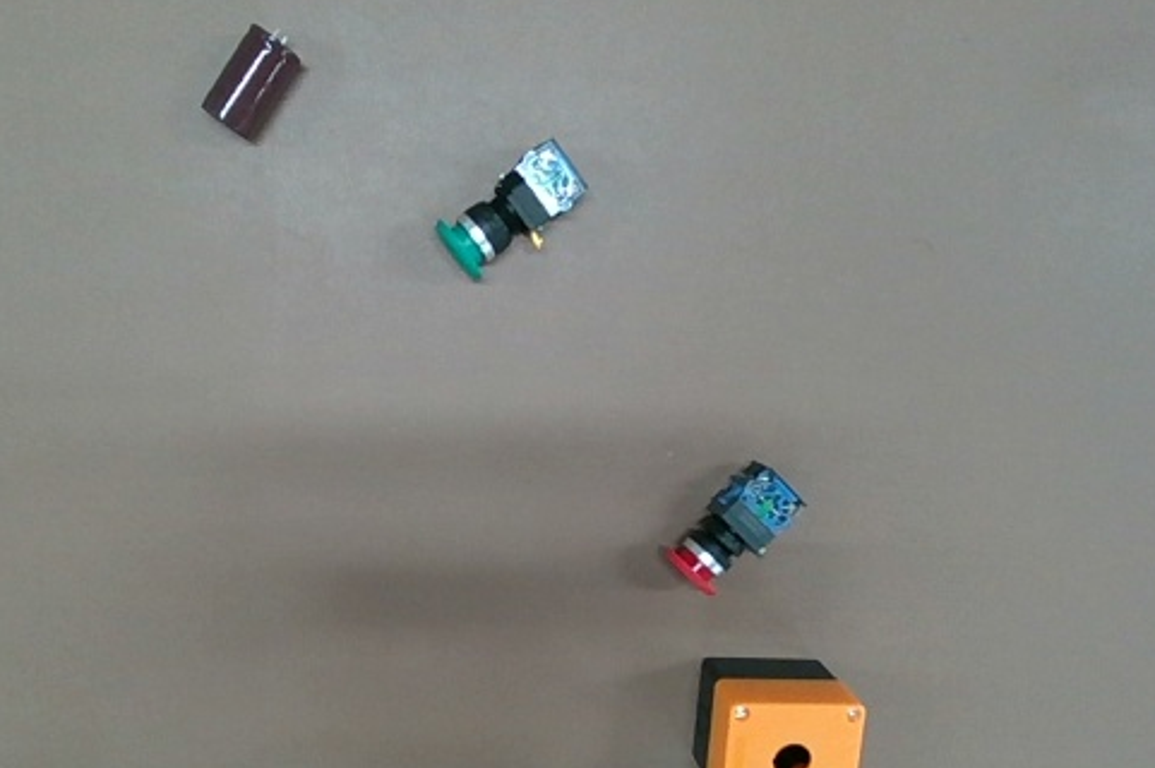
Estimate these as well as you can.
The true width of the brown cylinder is 3.3 centimetres.
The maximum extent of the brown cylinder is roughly 5.4 centimetres.
